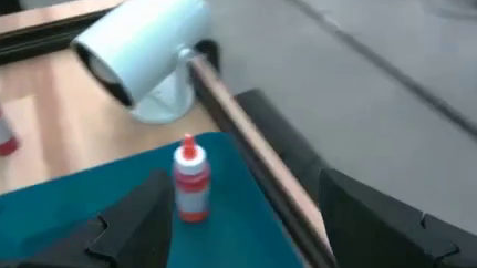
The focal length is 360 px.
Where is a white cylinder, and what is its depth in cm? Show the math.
Position in the image: (128, 48)
Endpoints: (123, 3), (174, 69)
Size in pixels = sqrt((174 - 123)^2 + (69 - 3)^2) = 83 px
Real size ≈ 9.7 cm
Distance from the camera = focal length * real size / size in pixels = 360 * 9.7 / 83 = 42.1 cm
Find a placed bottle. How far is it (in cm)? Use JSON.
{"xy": [193, 172], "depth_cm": 33.4}
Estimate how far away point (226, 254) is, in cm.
37.0
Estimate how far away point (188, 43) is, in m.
0.45
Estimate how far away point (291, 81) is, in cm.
190.6
